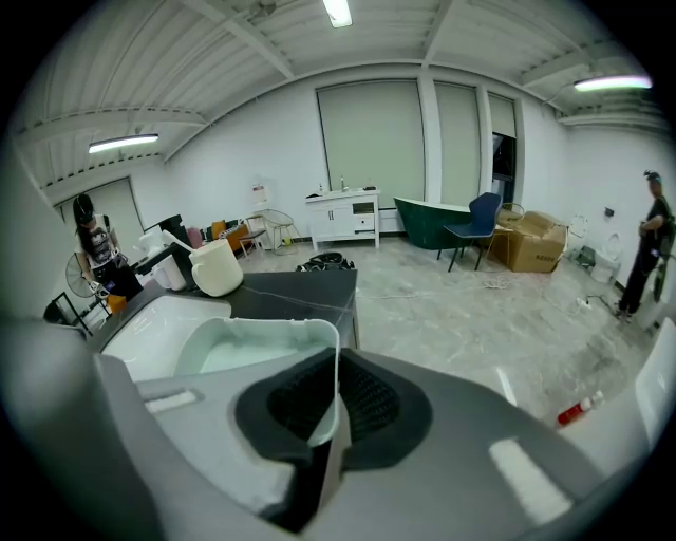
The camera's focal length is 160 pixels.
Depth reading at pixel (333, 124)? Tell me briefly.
Pixel (333, 124) has a depth from the camera of 200 centimetres.
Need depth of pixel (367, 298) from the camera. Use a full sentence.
As far as I can tell, pixel (367, 298) is 138 centimetres from the camera.
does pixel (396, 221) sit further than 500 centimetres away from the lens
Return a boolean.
false
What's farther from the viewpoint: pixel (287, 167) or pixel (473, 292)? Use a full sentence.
Of pixel (287, 167) and pixel (473, 292), the one with the larger depth is pixel (287, 167).
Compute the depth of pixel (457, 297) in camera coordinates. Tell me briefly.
In camera coordinates, pixel (457, 297) has a depth of 121 centimetres.
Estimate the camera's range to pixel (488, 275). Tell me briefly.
Measured from the camera, pixel (488, 275) is 138 centimetres away.
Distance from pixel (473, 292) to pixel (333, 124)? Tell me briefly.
As the crow flies, pixel (333, 124) to pixel (473, 292) is 297 centimetres.
